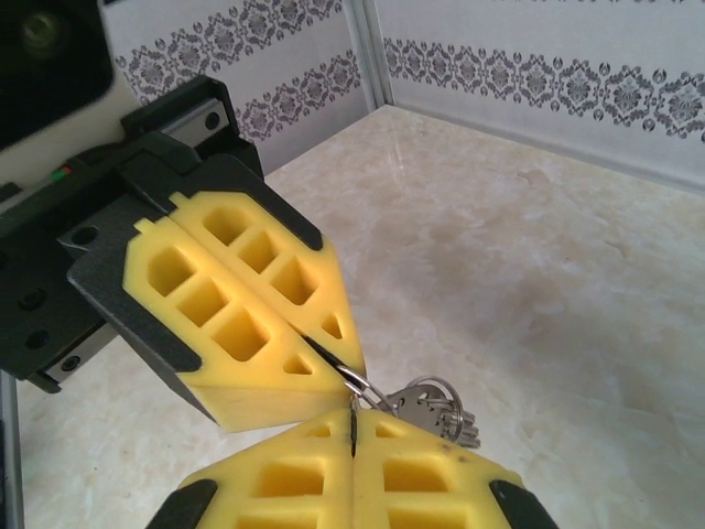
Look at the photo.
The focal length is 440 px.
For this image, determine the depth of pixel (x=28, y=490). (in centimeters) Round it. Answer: Pixel (x=28, y=490) appears at a camera distance of 40 centimeters.
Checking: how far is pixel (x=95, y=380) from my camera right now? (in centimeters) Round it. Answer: In this image, the depth of pixel (x=95, y=380) is roughly 49 centimeters.
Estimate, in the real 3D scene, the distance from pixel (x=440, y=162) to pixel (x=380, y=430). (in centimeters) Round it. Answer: Between pixel (x=440, y=162) and pixel (x=380, y=430), the distance is 59 centimeters.
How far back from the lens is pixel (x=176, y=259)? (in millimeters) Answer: The range from the camera to pixel (x=176, y=259) is 109 millimeters.
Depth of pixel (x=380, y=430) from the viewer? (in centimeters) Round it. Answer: In this image, the depth of pixel (x=380, y=430) is roughly 8 centimeters.
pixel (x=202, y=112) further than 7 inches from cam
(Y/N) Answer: N.
